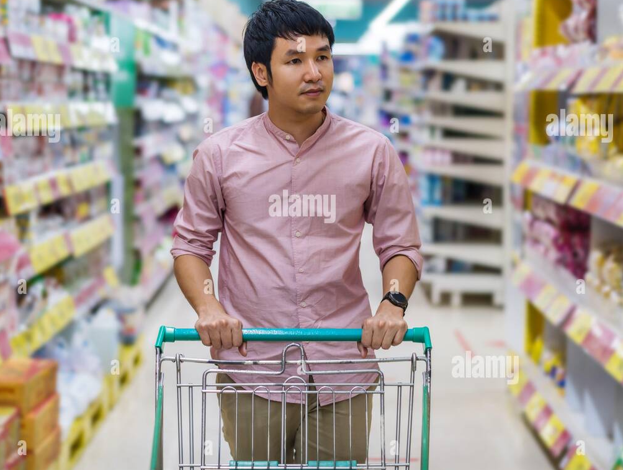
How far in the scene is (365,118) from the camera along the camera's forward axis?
22.9 m

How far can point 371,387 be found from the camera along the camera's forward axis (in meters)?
2.00

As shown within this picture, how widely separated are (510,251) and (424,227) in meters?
1.20

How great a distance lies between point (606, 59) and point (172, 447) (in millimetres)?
2303

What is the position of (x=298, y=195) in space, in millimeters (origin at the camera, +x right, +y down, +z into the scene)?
(-28, -84, 2023)

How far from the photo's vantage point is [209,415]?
2105 millimetres

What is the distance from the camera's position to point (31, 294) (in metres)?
3.91

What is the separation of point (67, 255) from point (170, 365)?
2.63 ft

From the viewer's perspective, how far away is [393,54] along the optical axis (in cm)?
1172

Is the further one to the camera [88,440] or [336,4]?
[336,4]

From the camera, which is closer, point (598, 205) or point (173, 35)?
point (598, 205)

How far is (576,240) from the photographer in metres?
4.11

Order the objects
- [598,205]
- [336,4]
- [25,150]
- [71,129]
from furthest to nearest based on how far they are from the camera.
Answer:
[336,4]
[71,129]
[25,150]
[598,205]

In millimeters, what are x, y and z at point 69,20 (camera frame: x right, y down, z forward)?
(-1101, -977, 4362)

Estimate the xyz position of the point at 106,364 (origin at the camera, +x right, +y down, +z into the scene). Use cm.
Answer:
(-101, 64, 472)

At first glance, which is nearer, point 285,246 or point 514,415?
point 285,246

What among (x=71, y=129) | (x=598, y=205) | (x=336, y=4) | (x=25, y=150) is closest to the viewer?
(x=598, y=205)

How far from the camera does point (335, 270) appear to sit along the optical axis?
6.69ft

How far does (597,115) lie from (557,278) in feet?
2.63

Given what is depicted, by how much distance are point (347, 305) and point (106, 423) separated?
8.97 feet

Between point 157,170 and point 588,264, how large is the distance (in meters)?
4.28

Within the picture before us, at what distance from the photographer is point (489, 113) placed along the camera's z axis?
332 inches

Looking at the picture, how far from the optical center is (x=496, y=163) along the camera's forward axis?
26.2 ft
